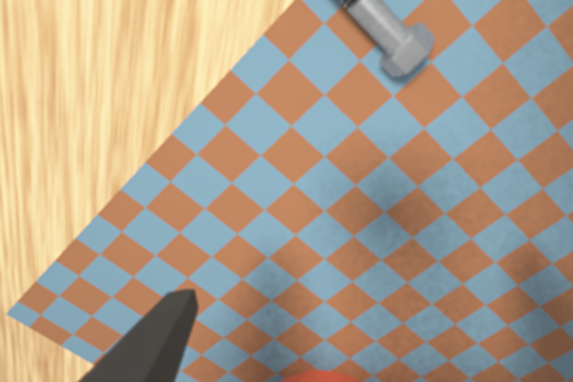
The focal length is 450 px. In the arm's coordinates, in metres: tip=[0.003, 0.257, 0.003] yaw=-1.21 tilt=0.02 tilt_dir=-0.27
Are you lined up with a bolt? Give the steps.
Bolt: pixel (364, 4)
Going straight down, the gripper lands at: (377, 139)
Error right in the image ≈ -0.006 m
Error up in the image ≈ 0.049 m
Image right, in the arm's axes = (cos(yaw), sin(yaw)) = (cos(-1.21), sin(-1.21)) = (0.353, -0.936)
Image up, in the arm's axes = (-sin(yaw), cos(yaw)) = (0.936, 0.353)
Move = error right × image right + error up × image up = -0.006 × (0.353, -0.936) + 0.049 × (0.936, 0.353) = (0.044, 0.023) m
New position = tip + move = (0.003, 0.257) + (0.044, 0.023) = (0.047, 0.280) m
Distance to move = √(0.044² + 0.023²) = 0.050 m
Lined up (within 0.02 m)? 0.050 ≥ 0.02, so no
